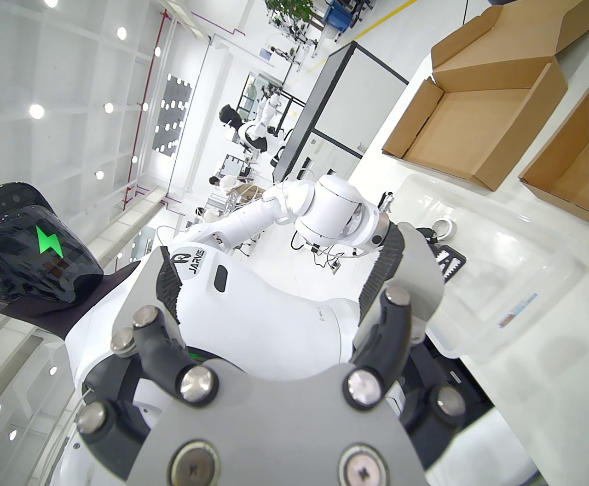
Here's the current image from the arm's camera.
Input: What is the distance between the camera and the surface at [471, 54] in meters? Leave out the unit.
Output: 0.46
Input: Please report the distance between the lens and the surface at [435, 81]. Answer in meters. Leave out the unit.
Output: 0.55
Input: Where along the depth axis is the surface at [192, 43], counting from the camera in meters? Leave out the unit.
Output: 5.04
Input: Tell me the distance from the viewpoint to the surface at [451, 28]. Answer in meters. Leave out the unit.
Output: 1.55
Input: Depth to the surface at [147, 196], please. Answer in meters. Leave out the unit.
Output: 6.20
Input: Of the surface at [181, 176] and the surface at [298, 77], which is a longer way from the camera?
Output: surface at [181, 176]
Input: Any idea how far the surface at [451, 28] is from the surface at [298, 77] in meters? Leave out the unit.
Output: 3.88
